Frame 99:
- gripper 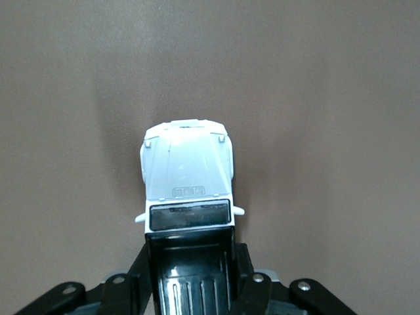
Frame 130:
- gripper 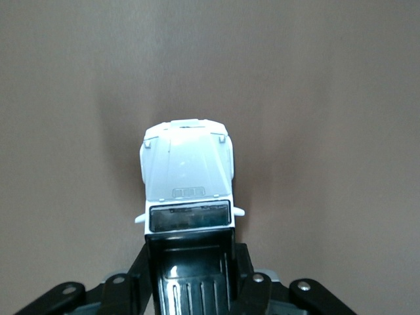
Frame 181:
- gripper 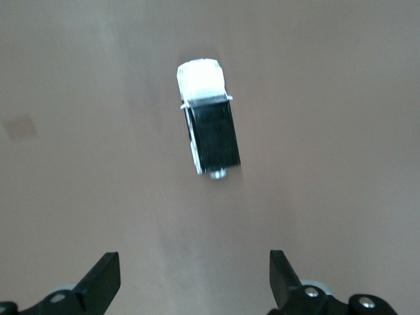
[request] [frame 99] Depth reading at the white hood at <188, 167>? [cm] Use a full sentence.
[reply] The distance between the lens and the white hood at <188, 167> is 13.3 cm.
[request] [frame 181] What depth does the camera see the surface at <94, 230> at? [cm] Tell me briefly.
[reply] The depth of the surface at <94, 230> is 30.8 cm.
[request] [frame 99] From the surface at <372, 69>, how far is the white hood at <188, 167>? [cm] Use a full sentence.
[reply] In the real scene, the surface at <372, 69> and the white hood at <188, 167> are separated by 13.4 cm, point to point.
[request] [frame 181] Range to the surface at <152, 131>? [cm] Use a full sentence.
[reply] The distance from the camera to the surface at <152, 131> comes out to 30.3 cm.
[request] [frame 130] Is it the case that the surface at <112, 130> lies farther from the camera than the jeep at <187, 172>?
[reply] yes
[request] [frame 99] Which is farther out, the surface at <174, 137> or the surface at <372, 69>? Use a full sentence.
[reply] Between the surface at <174, 137> and the surface at <372, 69>, the greater distance from the camera belongs to the surface at <372, 69>.
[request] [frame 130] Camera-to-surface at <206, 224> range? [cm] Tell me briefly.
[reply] The surface at <206, 224> is at a depth of 12.8 cm.
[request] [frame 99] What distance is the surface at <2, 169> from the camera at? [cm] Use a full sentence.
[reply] The range from the camera to the surface at <2, 169> is 15.8 cm.
